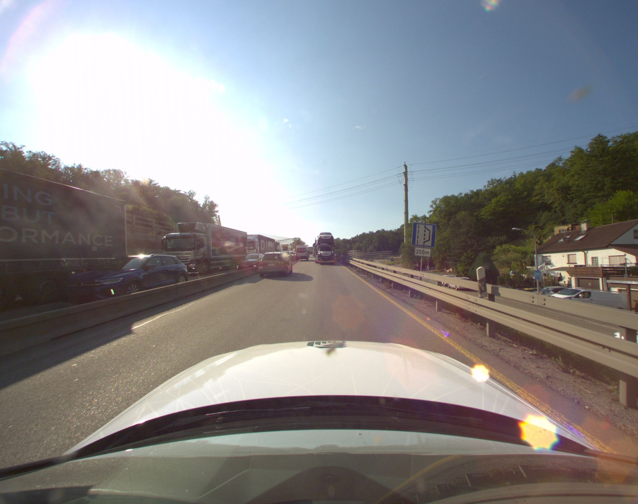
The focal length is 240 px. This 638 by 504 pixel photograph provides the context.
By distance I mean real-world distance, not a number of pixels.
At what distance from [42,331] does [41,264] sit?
17.3 feet

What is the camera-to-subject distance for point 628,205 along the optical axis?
33.1 m

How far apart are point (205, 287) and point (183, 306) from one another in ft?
9.90

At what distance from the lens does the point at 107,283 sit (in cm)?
714

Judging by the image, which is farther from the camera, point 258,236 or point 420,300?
point 258,236

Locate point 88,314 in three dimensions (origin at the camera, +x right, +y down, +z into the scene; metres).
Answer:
(-4.95, 1.33, 5.04)

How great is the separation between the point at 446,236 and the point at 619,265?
46723 mm

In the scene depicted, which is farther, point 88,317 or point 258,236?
point 258,236

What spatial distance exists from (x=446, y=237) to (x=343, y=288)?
235ft

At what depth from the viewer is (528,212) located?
68.9 meters

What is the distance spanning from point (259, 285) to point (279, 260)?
3.16 meters

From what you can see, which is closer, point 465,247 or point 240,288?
point 240,288

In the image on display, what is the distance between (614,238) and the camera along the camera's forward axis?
1010 inches

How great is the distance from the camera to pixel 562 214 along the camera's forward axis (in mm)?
59168

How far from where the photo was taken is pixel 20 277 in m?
7.47

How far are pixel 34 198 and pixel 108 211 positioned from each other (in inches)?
101

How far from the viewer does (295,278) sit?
1387 centimetres

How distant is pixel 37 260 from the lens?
7.45 meters

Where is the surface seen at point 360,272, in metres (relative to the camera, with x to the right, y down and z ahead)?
(2.66, 1.58, 17.27)

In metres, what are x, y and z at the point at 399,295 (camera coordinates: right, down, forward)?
(2.76, 1.60, 8.64)

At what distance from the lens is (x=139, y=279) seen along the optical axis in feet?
25.8

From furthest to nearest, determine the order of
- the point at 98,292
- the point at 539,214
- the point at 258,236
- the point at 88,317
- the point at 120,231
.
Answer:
the point at 539,214, the point at 258,236, the point at 120,231, the point at 98,292, the point at 88,317

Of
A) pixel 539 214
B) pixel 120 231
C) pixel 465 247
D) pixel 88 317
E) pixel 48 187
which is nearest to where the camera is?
pixel 88 317
